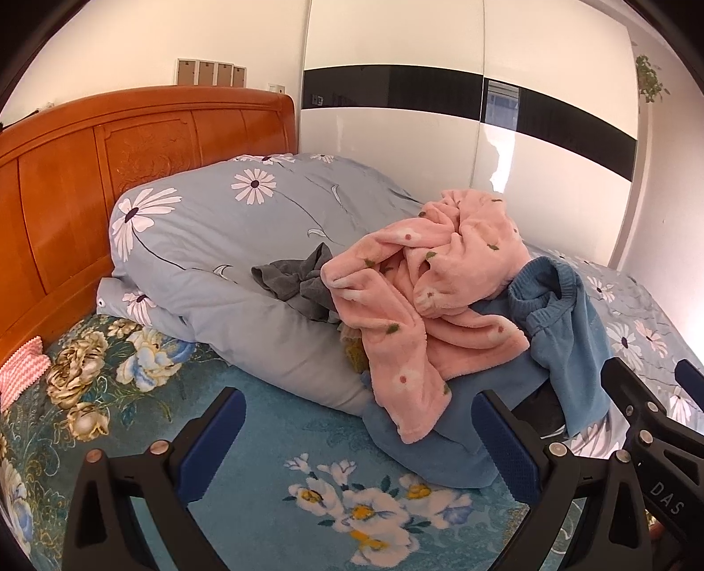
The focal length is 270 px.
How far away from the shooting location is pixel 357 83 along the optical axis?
124.8 centimetres

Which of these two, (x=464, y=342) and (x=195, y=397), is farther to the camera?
(x=195, y=397)

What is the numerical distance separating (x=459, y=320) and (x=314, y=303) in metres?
0.259

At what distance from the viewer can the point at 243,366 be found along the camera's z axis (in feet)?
1.233

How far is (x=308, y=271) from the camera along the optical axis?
50.6 cm

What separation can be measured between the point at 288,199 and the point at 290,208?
34mm

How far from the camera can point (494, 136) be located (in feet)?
3.649

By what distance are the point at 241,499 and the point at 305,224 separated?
66.1 centimetres

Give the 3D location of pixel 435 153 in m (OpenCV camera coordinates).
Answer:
(0.432, -0.705, 1.275)

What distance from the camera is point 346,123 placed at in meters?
1.359

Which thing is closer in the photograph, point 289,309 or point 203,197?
point 289,309

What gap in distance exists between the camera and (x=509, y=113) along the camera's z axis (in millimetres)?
1025

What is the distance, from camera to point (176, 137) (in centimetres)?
63.4

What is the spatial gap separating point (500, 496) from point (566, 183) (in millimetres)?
1507

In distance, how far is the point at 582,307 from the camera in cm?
21.4

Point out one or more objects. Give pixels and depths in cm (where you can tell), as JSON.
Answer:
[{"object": "crumpled grey cloth", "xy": [298, 281]}, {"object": "pink flowered fleece garment", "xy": [423, 303], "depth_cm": 26.6}, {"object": "pink-and-white zigzag cloth", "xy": [19, 374]}]

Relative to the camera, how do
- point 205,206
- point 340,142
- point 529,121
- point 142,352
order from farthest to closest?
point 340,142 → point 529,121 → point 205,206 → point 142,352

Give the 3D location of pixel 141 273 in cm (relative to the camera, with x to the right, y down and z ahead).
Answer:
(-44.6, -3.6, 45.4)
